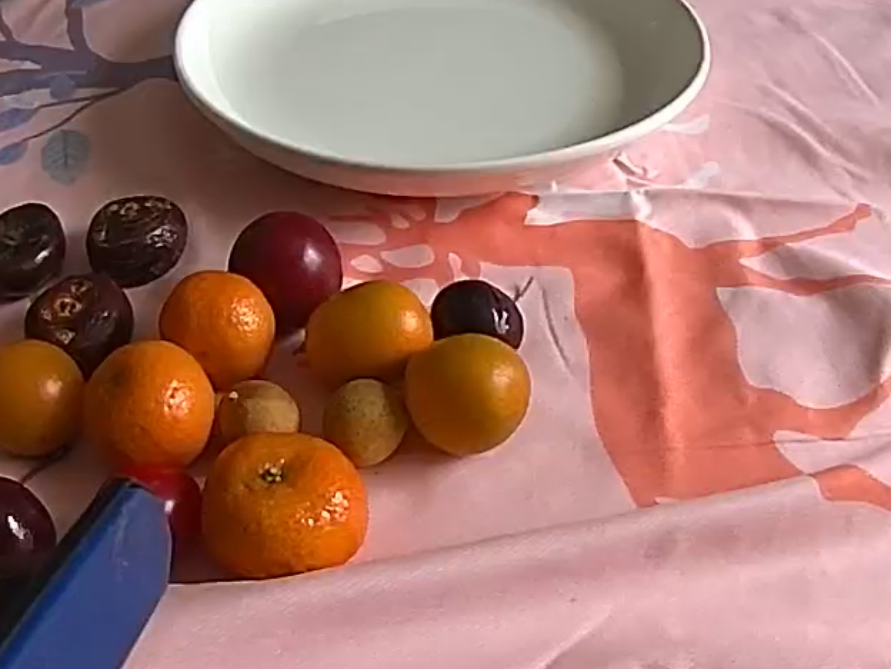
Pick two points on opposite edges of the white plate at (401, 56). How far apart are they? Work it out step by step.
Actual span: about 24.8 cm
Edge pixels: (176, 59), (707, 59)
Apparent span = 707 - 176 = 531 px
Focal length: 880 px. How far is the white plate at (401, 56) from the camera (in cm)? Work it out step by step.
Distance = focal length * actual span / apparent span = 880 * 24.8 / 531 = 41.1 cm
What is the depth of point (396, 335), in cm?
26.6
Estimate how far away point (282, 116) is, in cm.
38.6
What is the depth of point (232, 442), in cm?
24.2
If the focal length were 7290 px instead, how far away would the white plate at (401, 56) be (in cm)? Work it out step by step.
Distance = focal length * actual span / apparent span = 7290 * 24.8 / 531 = 340.5 cm
